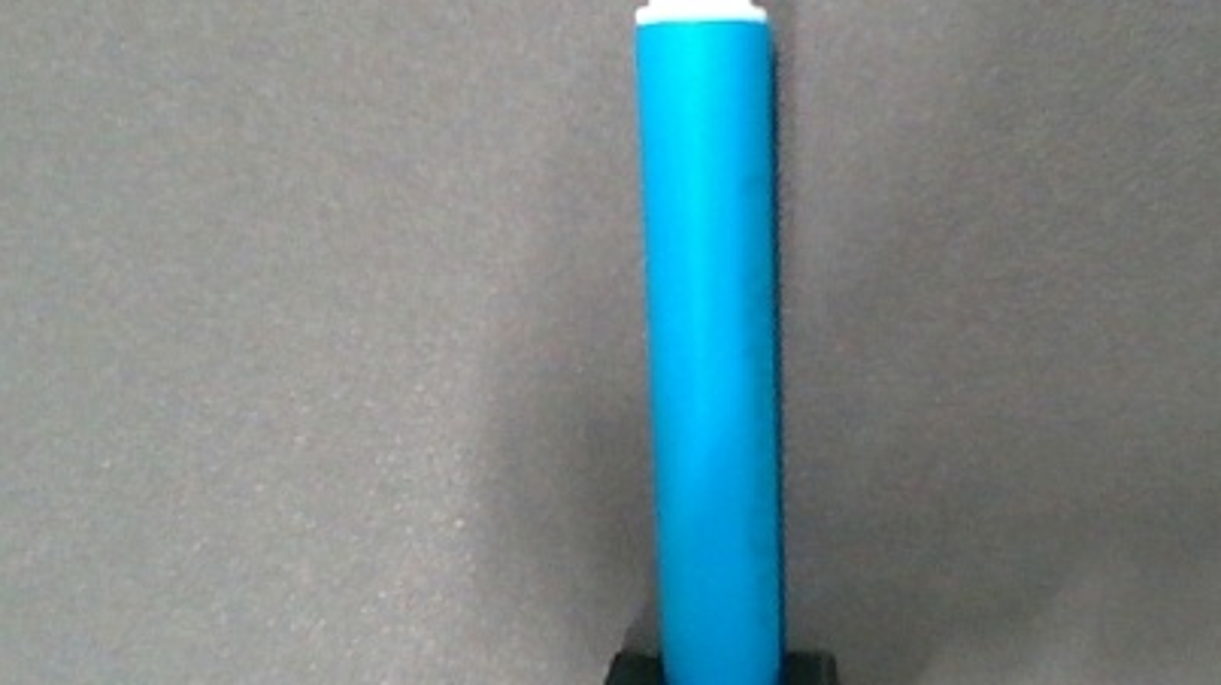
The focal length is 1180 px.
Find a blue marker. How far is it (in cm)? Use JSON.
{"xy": [701, 31], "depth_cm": 12.8}
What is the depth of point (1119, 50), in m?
0.142
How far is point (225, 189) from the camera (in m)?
0.146
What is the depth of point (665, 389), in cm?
13.9
